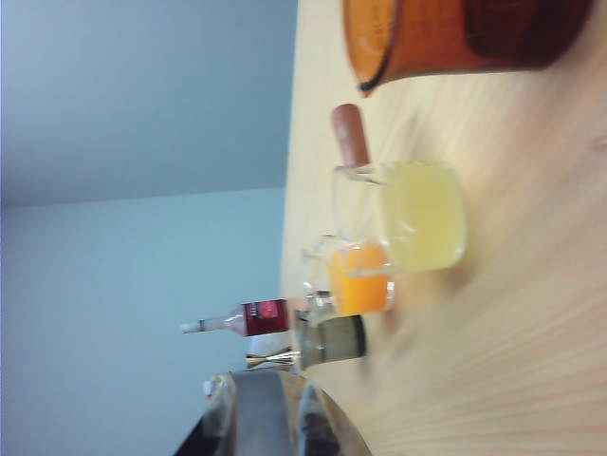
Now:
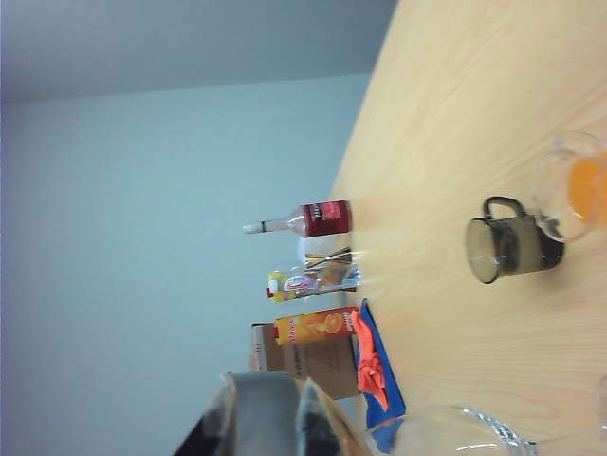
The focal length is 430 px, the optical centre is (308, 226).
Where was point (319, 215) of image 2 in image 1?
[256, 313]
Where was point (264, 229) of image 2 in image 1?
[202, 328]
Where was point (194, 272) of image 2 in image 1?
[157, 375]
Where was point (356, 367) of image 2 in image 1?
out of view
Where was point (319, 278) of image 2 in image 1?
hidden
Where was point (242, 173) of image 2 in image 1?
[216, 274]
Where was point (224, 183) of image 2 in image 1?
[197, 284]
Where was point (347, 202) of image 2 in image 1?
[285, 301]
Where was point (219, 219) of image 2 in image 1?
[189, 320]
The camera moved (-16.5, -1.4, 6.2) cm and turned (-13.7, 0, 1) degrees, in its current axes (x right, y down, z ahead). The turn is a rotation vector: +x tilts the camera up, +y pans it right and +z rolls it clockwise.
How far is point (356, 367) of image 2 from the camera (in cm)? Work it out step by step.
In image 1: out of view, so can't triangulate
Depth ≈ 136.0 cm
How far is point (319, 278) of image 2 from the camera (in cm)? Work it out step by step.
In image 1: hidden, so can't triangulate
Depth ≈ 116.7 cm
